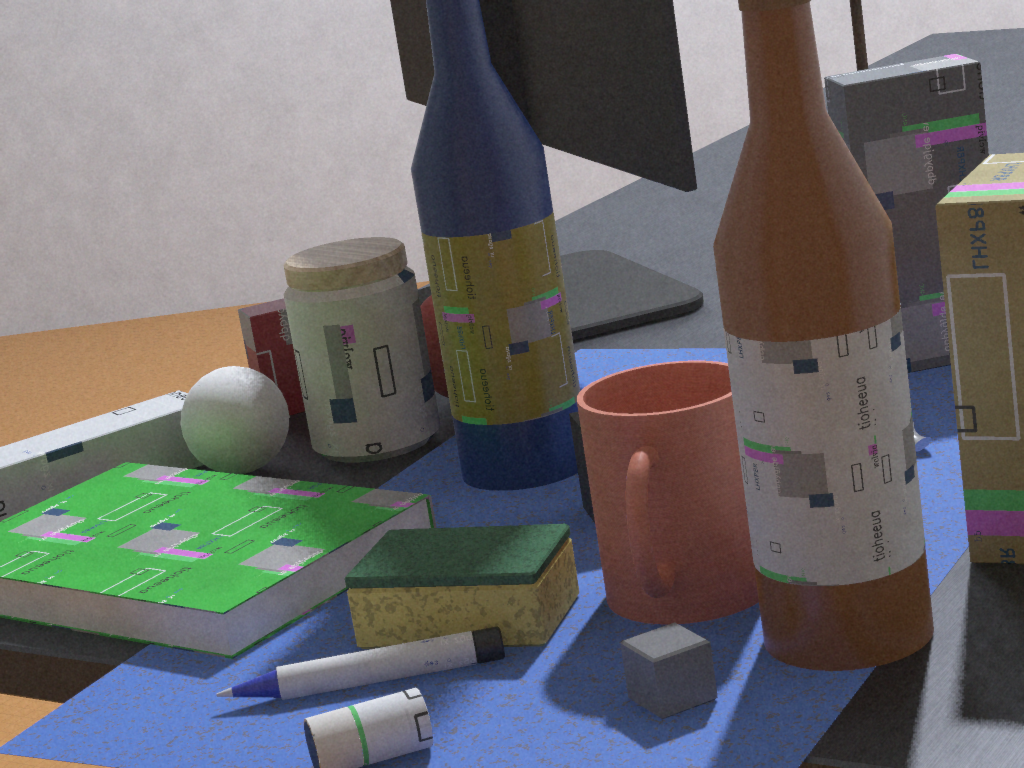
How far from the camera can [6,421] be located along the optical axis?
407.1 centimetres

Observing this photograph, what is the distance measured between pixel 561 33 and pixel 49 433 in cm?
43.3

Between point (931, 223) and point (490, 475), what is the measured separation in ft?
1.028

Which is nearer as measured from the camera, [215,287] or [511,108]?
[511,108]

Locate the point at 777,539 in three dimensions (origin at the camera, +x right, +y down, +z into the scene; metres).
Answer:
(0.115, 0.067, 0.921)

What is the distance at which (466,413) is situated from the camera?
121.8 cm

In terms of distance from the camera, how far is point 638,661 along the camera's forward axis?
91.1cm

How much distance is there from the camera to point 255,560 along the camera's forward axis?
43.30 inches

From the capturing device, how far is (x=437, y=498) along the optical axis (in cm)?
122.6

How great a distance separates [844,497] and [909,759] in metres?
0.119

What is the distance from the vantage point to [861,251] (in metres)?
0.879

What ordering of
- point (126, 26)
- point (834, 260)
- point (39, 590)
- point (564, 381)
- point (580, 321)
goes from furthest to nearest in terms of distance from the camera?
point (126, 26) > point (580, 321) > point (564, 381) > point (39, 590) > point (834, 260)

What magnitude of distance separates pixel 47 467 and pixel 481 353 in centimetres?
28.9

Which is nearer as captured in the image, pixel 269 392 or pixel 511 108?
pixel 511 108

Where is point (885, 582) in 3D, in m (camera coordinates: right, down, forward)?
(0.160, 0.085, 0.917)

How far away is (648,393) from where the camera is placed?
3.446ft

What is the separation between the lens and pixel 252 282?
468.8cm
